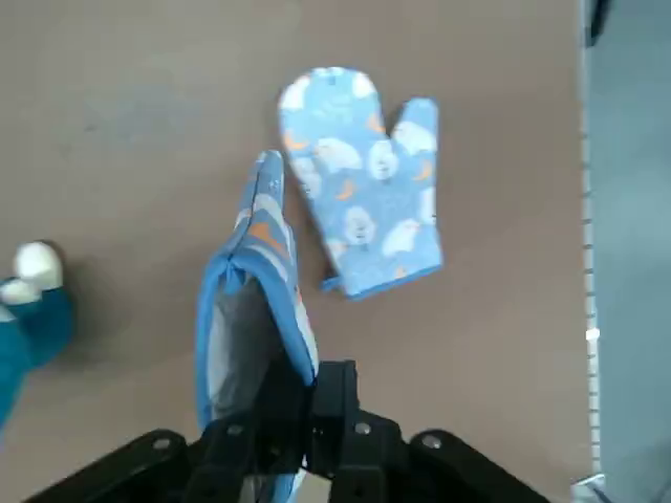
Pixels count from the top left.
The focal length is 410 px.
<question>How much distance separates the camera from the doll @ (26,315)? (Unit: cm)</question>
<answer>36.3 cm from the camera.</answer>
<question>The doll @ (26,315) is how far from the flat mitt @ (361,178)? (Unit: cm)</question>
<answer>Approximately 34.9 cm.</answer>
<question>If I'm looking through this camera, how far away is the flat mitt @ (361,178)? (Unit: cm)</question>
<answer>It's about 45.3 cm away.</answer>
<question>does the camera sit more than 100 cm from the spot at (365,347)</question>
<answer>no</answer>
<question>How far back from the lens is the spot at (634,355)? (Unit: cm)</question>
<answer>Maybe 174.8 cm.</answer>
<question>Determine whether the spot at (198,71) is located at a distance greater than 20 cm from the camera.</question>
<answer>yes</answer>
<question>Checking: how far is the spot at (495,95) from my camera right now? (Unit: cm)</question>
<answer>About 47.1 cm from the camera.</answer>
